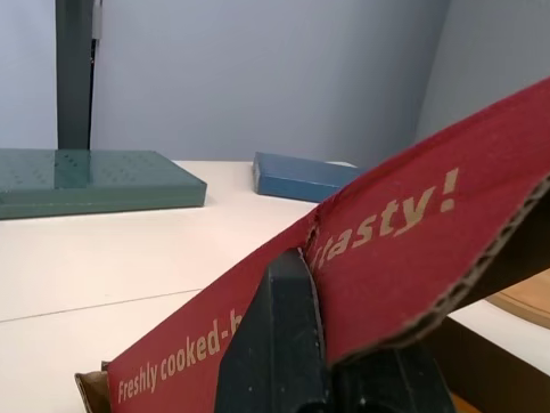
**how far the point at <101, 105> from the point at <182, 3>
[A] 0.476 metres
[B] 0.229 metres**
[B]

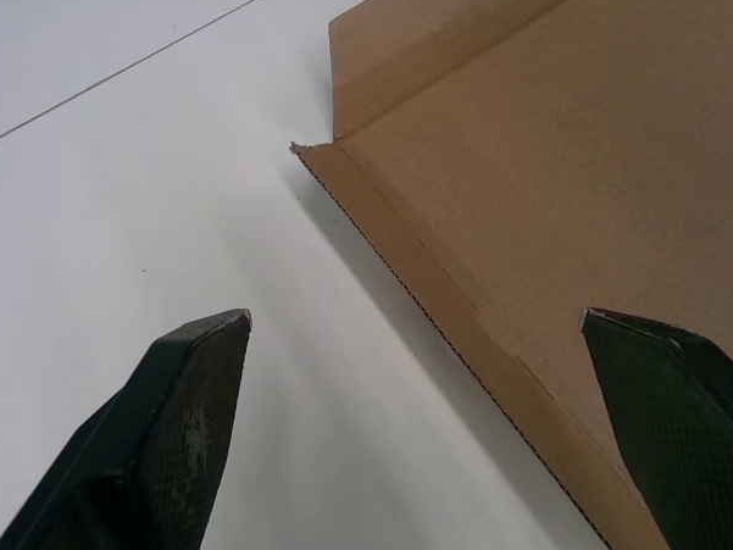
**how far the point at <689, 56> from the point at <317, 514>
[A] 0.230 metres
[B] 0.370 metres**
[A]

